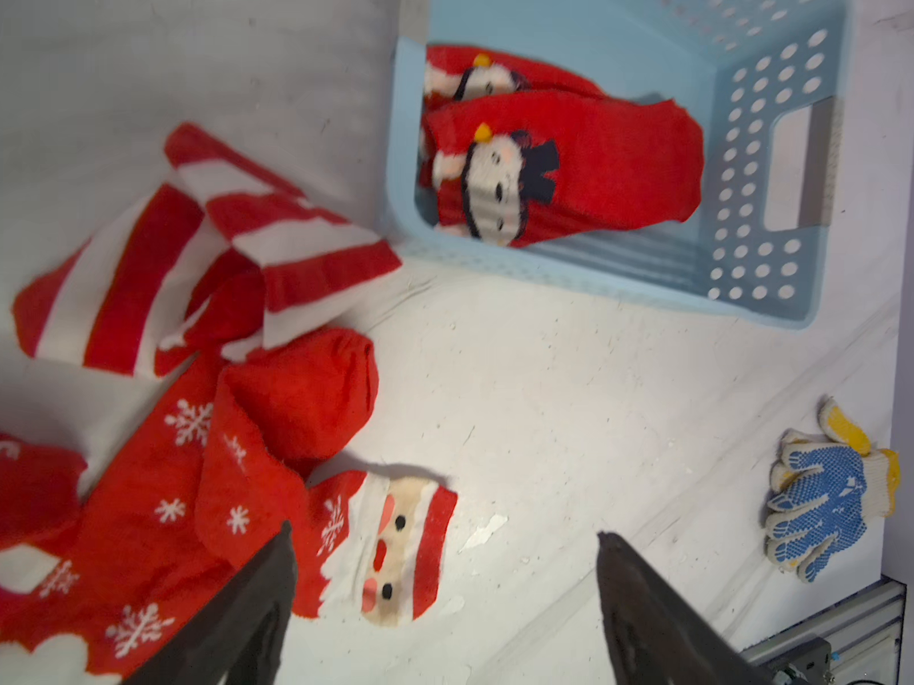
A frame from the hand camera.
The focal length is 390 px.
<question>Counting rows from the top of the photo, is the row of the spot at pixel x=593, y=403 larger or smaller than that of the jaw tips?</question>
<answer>Smaller</answer>
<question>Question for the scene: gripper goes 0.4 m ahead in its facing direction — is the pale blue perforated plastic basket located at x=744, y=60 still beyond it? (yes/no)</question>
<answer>No</answer>
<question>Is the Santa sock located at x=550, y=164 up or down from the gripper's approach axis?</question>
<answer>Up</answer>
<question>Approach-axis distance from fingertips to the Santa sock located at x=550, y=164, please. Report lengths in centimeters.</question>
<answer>19.7 cm</answer>
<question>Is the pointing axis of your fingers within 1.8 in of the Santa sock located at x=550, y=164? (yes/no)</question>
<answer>No</answer>
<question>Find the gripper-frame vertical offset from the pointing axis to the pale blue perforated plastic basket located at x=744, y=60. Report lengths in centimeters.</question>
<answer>Up 13.3 cm</answer>
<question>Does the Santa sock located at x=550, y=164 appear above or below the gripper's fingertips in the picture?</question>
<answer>Above</answer>
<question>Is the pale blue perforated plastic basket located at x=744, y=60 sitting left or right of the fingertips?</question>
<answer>Right</answer>
